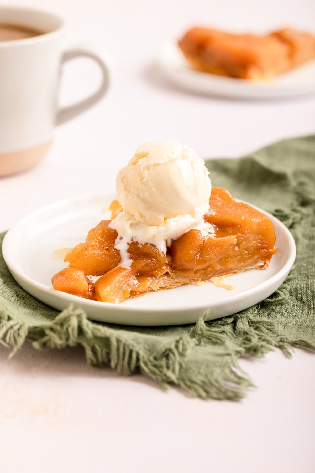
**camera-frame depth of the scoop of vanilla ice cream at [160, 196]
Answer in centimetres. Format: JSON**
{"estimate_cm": 46.3}

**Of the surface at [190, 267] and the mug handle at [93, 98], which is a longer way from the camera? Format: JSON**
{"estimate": "mug handle at [93, 98]"}

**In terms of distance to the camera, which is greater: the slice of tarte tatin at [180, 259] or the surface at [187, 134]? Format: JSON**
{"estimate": "surface at [187, 134]"}

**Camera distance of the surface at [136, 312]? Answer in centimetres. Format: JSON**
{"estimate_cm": 41.7}

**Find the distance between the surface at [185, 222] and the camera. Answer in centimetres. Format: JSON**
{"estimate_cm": 46.7}

